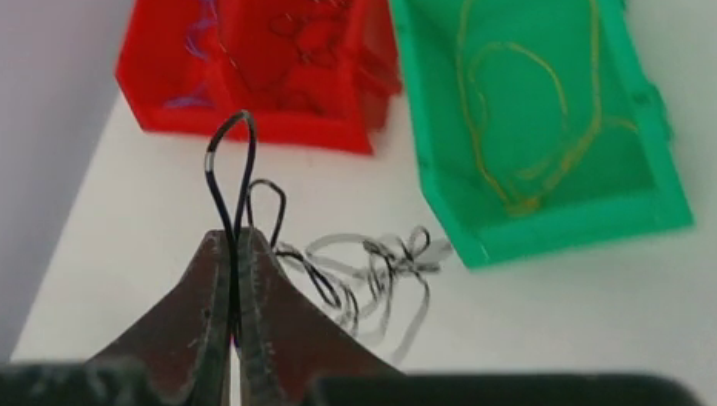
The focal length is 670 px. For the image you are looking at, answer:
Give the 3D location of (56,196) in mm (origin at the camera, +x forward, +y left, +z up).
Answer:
(689, 336, 7)

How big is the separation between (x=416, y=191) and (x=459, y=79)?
0.08 meters

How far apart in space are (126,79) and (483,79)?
300 millimetres

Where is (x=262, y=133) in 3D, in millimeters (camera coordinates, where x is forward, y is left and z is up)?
(508, 77, 56)

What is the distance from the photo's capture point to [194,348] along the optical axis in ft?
0.26

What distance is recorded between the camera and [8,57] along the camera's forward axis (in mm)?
601

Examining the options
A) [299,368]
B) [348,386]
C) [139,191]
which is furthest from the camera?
[139,191]

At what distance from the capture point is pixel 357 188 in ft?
1.63

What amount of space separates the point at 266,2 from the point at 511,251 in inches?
10.57

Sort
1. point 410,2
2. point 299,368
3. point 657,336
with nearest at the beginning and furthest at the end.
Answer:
point 299,368, point 657,336, point 410,2

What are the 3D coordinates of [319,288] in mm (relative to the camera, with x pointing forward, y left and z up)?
(491, 32, -61)

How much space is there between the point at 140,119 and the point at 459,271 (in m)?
0.31

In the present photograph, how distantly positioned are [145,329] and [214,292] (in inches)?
0.64

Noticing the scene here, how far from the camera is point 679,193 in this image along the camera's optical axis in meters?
0.35

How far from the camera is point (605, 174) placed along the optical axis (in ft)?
1.36

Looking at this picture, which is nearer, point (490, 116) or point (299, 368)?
point (299, 368)

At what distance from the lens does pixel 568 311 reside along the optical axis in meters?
0.41

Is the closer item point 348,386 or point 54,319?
point 348,386

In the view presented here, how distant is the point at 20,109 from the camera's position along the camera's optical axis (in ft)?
2.06

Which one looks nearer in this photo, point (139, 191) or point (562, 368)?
point (562, 368)

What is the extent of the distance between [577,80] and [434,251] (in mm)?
139

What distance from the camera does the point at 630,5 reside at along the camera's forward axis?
433 mm

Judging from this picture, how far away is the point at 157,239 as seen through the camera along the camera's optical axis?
1.923 feet
